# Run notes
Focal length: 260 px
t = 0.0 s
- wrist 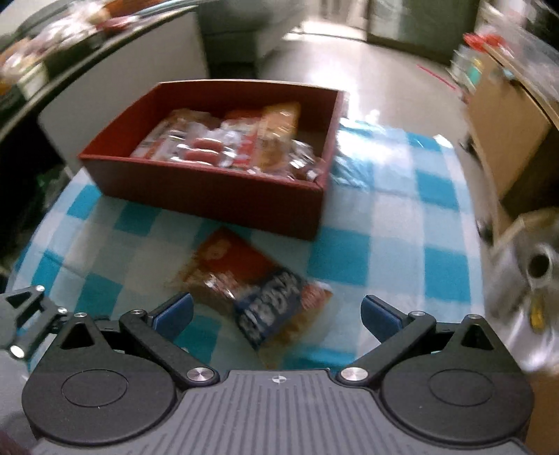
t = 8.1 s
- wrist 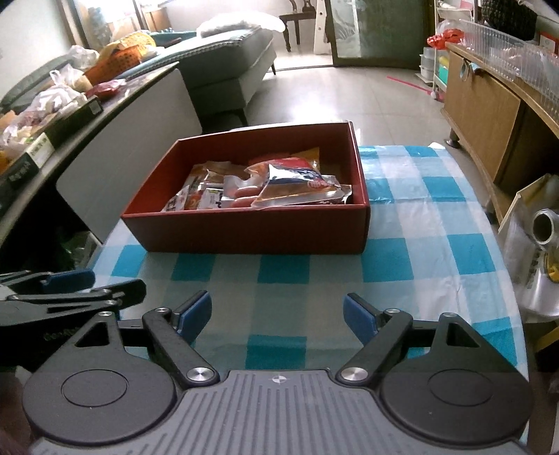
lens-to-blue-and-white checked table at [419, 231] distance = 28 centimetres
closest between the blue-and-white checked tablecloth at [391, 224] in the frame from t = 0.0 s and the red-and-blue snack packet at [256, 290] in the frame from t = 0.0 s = The red-and-blue snack packet
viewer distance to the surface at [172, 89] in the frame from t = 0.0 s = 33 centimetres
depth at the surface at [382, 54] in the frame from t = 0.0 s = 118 centimetres
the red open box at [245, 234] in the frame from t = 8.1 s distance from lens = 27 centimetres
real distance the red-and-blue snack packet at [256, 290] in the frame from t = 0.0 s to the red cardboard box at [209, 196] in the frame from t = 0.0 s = 9 centimetres
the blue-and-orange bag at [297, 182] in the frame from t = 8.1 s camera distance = 26 centimetres
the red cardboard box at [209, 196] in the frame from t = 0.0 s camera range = 23 centimetres
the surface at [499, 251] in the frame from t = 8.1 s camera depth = 23 centimetres
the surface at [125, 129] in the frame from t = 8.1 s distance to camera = 52 centimetres
